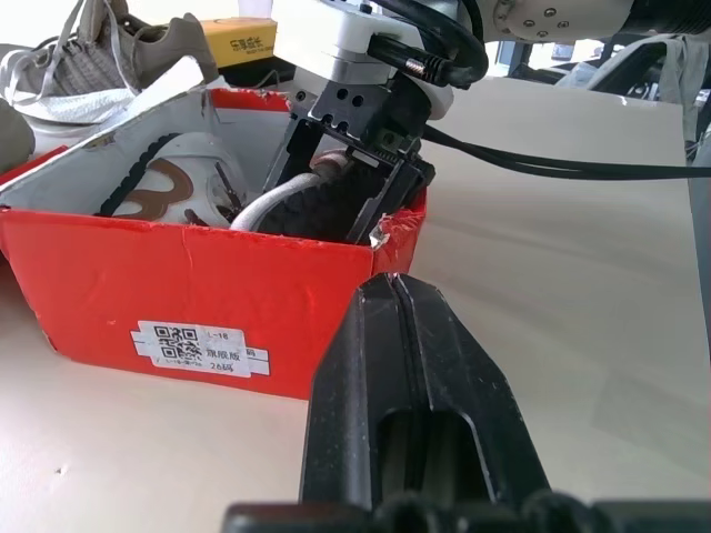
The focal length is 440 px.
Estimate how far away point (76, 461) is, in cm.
15.7
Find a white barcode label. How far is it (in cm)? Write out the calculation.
Pixel: (202, 348)
Opposite edges: (132, 340), (268, 356)
Apparent size = √((268 − 132)² + (356 − 340)²) = 137 px
Actual size ≈ 5.8 cm
Distance = focal length × actual size / apparent size = 440 × 5.8 / 137 = 18.6 cm
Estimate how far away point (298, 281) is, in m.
0.154
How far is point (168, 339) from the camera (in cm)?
17.8
